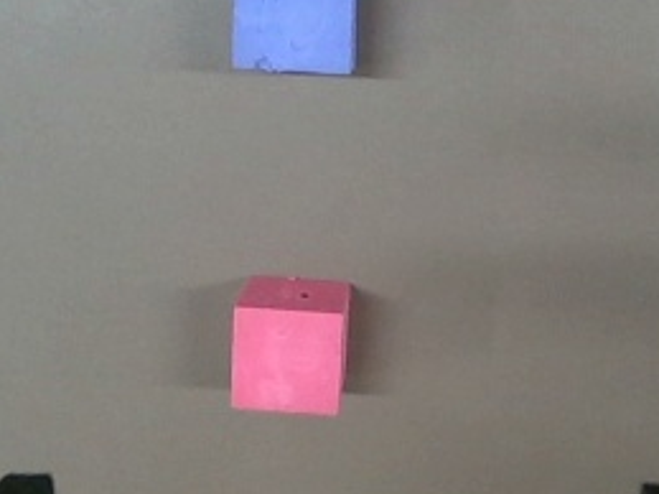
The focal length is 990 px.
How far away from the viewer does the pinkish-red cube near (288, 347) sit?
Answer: 54.8 cm
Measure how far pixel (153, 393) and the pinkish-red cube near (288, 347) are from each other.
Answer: 11.9 cm
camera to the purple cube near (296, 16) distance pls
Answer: 50.6 cm
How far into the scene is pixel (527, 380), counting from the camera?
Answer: 60.4 cm
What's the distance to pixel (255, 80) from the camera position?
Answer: 57.2 cm
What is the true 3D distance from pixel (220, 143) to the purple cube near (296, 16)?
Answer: 10.7 cm
